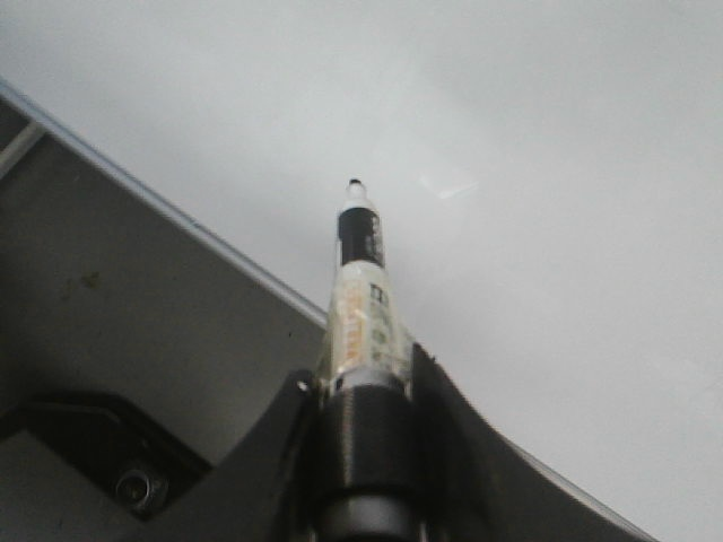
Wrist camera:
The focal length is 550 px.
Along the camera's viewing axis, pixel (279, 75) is 34.4 centimeters out.
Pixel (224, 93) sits 37.3 centimeters from the camera.
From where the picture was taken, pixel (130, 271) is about 114.8 centimeters away.
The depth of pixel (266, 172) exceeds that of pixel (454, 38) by 10.9 centimeters.
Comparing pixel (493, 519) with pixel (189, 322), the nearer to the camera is pixel (493, 519).
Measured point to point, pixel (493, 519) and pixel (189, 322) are 113.2 centimeters apart.
